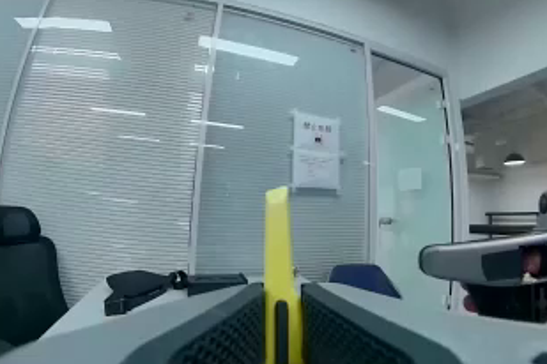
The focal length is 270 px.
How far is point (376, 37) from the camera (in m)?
1.90
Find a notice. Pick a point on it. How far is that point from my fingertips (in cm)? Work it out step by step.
Where the fingertips would meet: pixel (294, 278), depth ≈ 11.0 cm
Notice: pixel (312, 158), depth ≈ 153.4 cm
Forward = object depth − fingertip depth = 153.4 − 11.0 = 142.4 cm
Right of the fingertips ≈ 20.5 cm
Down from the fingertips ≈ -4.1 cm
Straight-line distance = √(forward² + right² + down²) = √(142.4² + 20.5² + (-4.1)²) = 143.9 cm
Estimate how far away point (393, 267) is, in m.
1.66
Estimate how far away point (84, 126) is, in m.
1.16
